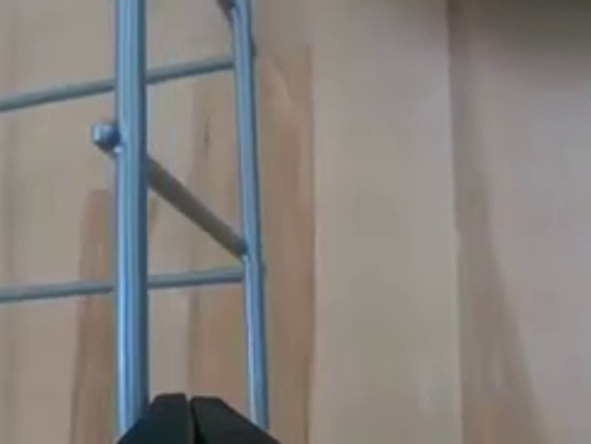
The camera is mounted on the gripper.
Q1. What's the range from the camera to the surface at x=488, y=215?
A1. About 26.6cm.

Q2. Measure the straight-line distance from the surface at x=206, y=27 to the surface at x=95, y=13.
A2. About 4.9cm.

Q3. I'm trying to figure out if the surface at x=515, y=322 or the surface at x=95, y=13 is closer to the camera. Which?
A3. The surface at x=515, y=322.

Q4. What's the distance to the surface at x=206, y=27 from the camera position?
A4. About 30.3cm.

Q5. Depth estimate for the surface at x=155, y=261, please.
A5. About 28.3cm.

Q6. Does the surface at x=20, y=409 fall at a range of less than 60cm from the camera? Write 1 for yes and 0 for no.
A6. 1

